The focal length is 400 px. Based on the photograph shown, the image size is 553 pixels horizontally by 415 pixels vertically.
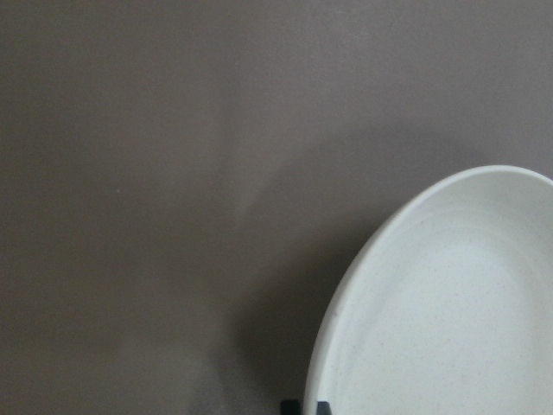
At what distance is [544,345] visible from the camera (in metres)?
0.224

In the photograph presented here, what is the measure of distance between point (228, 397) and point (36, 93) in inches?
5.86

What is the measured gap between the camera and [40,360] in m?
0.155

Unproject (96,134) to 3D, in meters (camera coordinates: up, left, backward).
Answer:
(0.030, 0.072, -0.161)

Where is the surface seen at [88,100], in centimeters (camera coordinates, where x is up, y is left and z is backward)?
(4.3, 7.5, -15.9)

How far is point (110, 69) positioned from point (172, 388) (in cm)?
13.5

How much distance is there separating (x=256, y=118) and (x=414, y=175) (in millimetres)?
89

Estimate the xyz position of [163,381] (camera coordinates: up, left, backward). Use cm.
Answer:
(-7.3, 4.8, -17.1)

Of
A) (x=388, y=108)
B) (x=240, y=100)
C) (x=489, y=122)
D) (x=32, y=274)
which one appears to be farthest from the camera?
(x=489, y=122)

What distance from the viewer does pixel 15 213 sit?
15.2 centimetres

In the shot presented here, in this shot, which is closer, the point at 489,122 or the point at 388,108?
the point at 388,108

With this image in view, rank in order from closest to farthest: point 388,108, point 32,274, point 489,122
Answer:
point 32,274 → point 388,108 → point 489,122

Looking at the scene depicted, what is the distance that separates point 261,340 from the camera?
0.185 meters

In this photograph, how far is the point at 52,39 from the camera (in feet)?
0.508

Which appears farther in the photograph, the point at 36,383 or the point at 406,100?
the point at 406,100

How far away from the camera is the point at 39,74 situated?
15.4cm

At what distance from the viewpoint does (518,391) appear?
8.57 inches

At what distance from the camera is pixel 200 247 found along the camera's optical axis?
17.5cm

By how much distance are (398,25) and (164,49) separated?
119mm

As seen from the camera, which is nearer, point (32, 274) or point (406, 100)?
point (32, 274)

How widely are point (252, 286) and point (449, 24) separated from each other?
17.4 cm

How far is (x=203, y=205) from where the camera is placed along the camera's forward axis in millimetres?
175

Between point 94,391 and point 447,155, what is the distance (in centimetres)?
20.3
